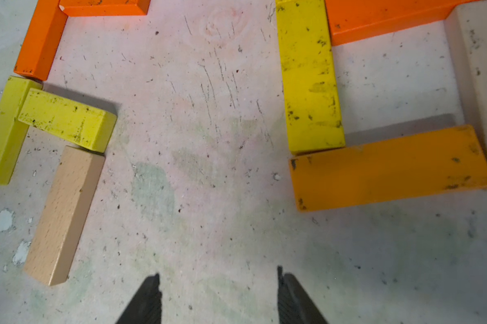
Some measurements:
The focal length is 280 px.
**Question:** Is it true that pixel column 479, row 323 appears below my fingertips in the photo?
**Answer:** yes

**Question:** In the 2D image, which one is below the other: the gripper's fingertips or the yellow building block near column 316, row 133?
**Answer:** the gripper's fingertips

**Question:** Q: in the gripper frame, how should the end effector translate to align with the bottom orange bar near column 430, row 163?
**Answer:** 0.105 m to the right, 0.014 m up

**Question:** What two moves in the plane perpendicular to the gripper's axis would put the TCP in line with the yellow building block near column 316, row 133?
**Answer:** 0.057 m to the right, 0.017 m up

